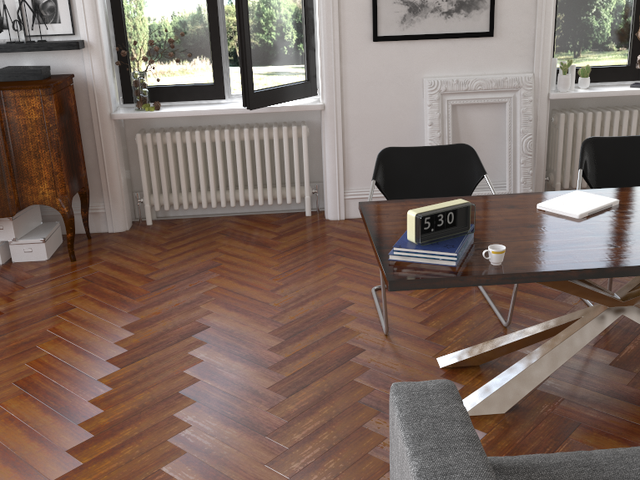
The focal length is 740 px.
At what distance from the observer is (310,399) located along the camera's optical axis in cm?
333

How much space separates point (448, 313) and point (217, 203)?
8.05ft

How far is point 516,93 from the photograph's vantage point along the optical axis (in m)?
5.49

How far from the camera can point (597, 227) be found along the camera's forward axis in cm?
310

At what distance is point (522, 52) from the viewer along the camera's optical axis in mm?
5433

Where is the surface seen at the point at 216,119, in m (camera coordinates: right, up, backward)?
(-0.82, 0.95, -5.86)

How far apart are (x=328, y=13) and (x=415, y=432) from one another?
3.92 meters

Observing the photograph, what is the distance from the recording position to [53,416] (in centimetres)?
329

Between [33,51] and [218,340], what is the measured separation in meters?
2.58

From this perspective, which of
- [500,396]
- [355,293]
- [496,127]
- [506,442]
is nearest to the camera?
[506,442]

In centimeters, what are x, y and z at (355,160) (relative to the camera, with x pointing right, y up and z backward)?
(27, 61, -564)

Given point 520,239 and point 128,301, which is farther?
point 128,301

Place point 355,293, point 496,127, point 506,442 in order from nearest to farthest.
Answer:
point 506,442 < point 355,293 < point 496,127

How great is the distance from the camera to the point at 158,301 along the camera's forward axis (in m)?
4.42

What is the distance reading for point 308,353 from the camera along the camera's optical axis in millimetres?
3737

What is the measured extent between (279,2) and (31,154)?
6.49 feet

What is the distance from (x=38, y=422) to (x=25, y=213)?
236 cm

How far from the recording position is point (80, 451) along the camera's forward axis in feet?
9.98

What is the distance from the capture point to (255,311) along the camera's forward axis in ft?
13.9

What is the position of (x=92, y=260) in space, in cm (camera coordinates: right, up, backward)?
(-157, -14, -514)

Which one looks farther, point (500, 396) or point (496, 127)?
point (496, 127)

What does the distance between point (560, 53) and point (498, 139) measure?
857 millimetres

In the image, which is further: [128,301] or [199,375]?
[128,301]
